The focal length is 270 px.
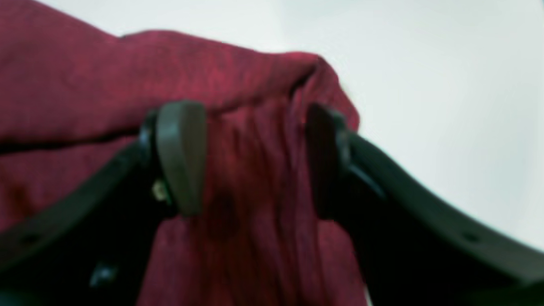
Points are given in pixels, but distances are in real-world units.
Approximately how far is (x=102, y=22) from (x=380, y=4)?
141 millimetres

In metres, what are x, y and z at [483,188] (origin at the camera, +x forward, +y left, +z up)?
(0.129, -0.094, -0.016)

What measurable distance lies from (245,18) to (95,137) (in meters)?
0.088

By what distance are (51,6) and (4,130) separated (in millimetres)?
65

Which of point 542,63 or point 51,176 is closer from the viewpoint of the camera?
point 51,176

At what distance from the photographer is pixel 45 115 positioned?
10.6cm

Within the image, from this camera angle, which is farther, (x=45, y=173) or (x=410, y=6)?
(x=410, y=6)

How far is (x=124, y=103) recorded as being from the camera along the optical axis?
0.367 ft

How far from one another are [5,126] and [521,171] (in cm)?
22.6

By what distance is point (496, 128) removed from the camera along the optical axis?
137 millimetres

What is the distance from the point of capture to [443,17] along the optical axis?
0.150 metres

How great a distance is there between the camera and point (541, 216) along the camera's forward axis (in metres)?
0.129

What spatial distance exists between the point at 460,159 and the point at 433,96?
3.2 centimetres

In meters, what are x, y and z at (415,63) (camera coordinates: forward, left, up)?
(0.140, -0.071, 0.045)

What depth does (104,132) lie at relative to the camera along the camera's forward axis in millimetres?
110

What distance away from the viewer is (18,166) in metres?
0.105

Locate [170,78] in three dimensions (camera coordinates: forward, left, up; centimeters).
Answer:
(11.5, 4.4, 3.2)

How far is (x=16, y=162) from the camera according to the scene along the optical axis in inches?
4.13

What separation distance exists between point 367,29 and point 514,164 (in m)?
0.094

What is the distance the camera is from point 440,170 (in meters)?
0.128
